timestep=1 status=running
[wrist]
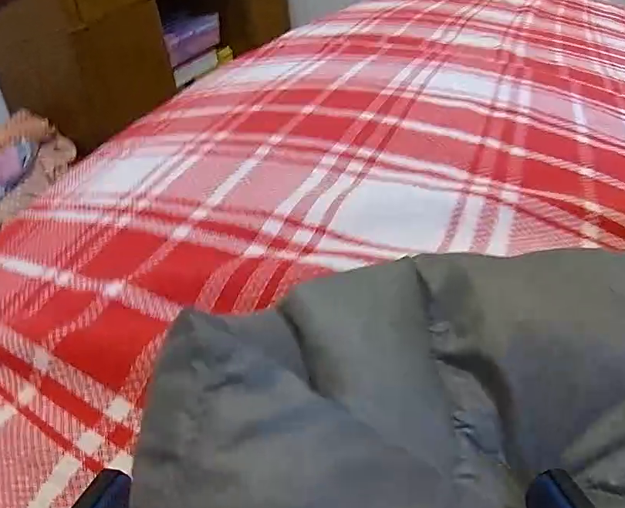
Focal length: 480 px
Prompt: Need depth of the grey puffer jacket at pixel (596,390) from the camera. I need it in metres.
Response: 0.097 metres or so.

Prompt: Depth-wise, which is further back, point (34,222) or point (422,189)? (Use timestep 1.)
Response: Probably point (34,222).

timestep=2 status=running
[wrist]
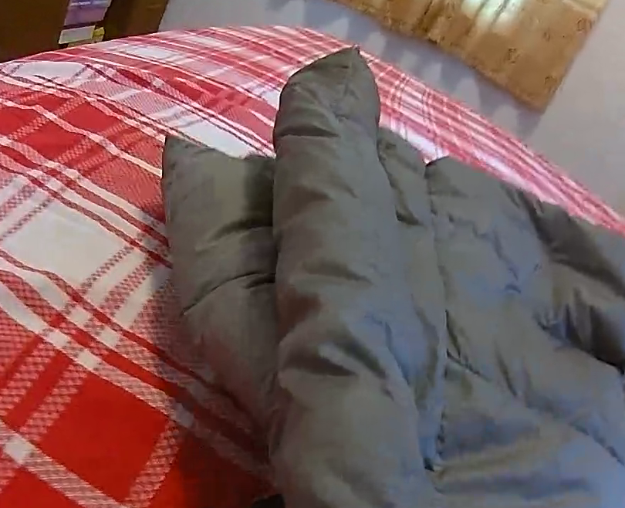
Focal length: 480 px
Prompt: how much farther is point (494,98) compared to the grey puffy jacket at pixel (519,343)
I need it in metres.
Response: My estimate is 1.998 metres.

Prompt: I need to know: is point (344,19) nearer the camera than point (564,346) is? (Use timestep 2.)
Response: Nope.

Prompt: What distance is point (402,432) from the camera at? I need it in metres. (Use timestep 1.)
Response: Depth: 0.094 metres.

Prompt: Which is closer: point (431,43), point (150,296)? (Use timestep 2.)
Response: The closer one is point (150,296).

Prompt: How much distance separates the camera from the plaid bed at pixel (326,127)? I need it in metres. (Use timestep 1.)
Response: 0.279 metres or so.

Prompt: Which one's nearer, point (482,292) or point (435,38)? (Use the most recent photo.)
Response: Going with point (482,292).

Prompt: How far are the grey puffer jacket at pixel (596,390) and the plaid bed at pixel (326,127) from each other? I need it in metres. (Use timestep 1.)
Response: They're about 0.219 metres apart.

